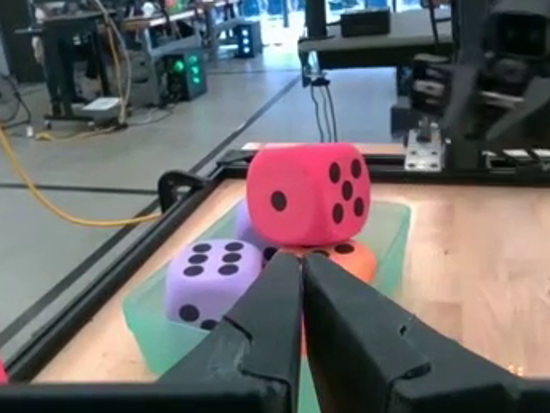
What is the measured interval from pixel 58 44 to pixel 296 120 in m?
2.106

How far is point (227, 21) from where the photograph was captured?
5.305m

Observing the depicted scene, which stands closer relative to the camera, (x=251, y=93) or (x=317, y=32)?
(x=317, y=32)

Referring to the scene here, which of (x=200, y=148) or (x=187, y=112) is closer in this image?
(x=200, y=148)

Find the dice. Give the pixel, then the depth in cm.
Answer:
(306, 194), 40.5 cm

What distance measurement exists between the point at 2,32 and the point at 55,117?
1153 millimetres

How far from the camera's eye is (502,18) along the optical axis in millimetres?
418

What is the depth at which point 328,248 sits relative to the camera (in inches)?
16.79

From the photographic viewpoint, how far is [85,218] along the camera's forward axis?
8.883 ft

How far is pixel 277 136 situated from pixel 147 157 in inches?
35.54

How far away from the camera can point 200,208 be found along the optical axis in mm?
714

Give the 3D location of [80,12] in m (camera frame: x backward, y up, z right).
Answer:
(-4.201, 1.639, -1.640)

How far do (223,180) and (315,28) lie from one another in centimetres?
58.4

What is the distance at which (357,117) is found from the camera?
11.849 ft

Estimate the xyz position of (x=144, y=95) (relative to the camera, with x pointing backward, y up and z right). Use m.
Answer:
(-4.658, 1.022, -1.199)

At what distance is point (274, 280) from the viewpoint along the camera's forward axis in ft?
0.299

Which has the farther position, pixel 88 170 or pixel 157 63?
pixel 157 63

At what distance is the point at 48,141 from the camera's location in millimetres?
4089
